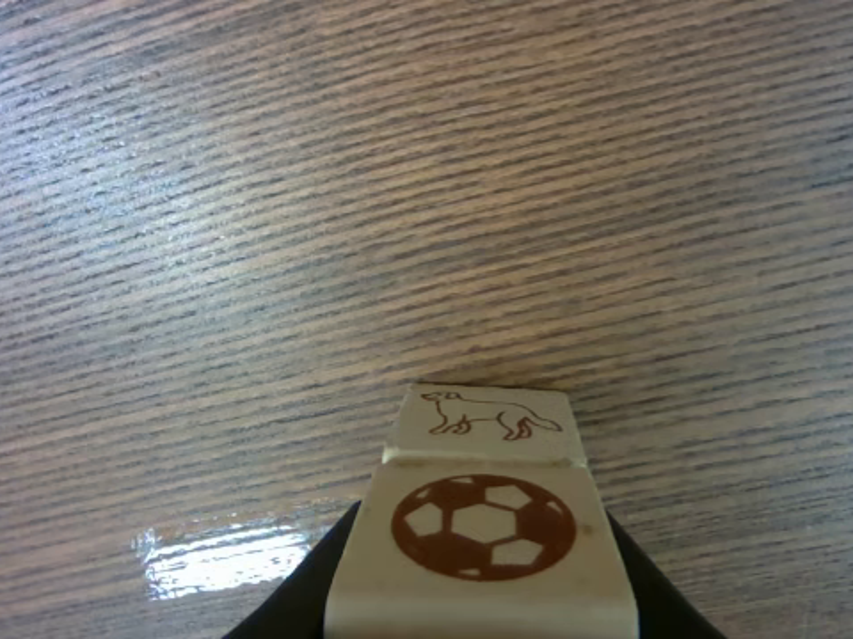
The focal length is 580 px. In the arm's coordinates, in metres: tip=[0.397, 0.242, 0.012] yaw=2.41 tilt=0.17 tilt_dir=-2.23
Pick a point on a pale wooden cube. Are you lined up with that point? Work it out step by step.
Pale wooden cube: at (482, 560)
Going straight down, the gripper lands at: (481, 459)
Offset right in the picture ≈ 0.001 m
Offset up in the picture ≈ 0.011 m (measured parallel to the ground, though from here the point appears below the landing spot)
Picture right, in the arm's axes = (cos(yaw), sin(yaw)) = (cos(2.41), sin(2.41)) = (-0.744, 0.668)
Picture up, in the arm's axes = (-sin(yaw), cos(yaw)) = (-0.668, -0.744)
Move = offset right × picture right + offset up × picture up = 0.001 × (-0.744, 0.668) + 0.011 × (-0.668, -0.744) = (-0.008, -0.008) m
New position = tip + move = (0.397, 0.242) + (-0.008, -0.008) = (0.389, 0.234) m
Distance to move = √((-0.008)² + (-0.008)²) = 0.011 m
Lined up (within 0.02 m)? 0.011 < 0.02, so yes
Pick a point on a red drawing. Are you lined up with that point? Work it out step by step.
Red drawing: at (462, 410)
Going straight down, the gripper lands at: (481, 459)
Offset right in the picture ≈ -0.003 m
Offset up in the picture ≈ 0.015 m
Picture right, in the arm's axes = (cos(yaw), sin(yaw)) = (cos(2.41), sin(2.41)) = (-0.744, 0.668)
Picture up, in the arm's axes = (-sin(yaw), cos(yaw)) = (-0.668, -0.744)
Move = offset right × picture right + offset up × picture up = -0.003 × (-0.744, 0.668) + 0.015 × (-0.668, -0.744) = (-0.008, -0.013) m
New position = tip + move = (0.397, 0.242) + (-0.008, -0.013) = (0.389, 0.229) m
Distance to move = √((-0.008)² + (-0.013)²) = 0.015 m
Lined up (within 0.02 m)? 0.015 < 0.02, so yes
